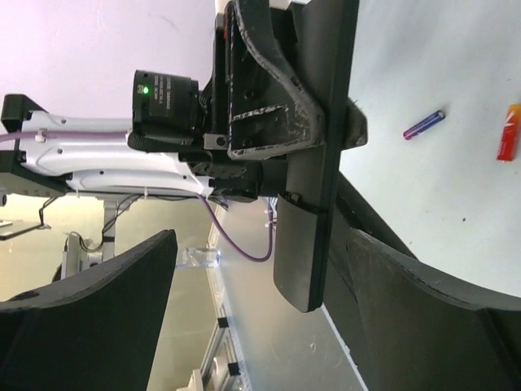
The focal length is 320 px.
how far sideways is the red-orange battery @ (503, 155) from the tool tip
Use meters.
right 0.186 m
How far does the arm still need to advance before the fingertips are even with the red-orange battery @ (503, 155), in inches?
3.8 in
